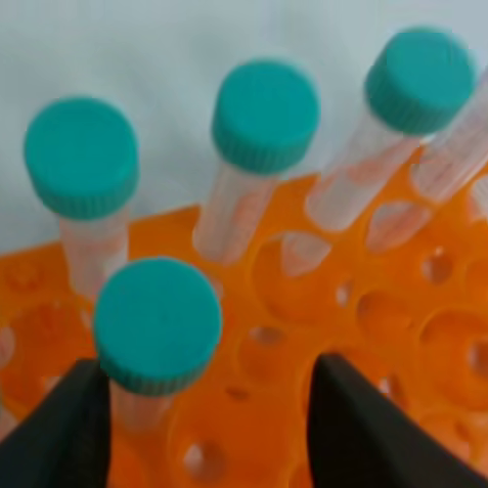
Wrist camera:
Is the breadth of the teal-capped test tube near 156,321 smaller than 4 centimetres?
yes

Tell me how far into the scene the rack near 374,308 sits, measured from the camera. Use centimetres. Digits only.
18.3

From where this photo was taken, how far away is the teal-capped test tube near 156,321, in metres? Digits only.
0.089

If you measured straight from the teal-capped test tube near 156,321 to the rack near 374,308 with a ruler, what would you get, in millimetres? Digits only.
111

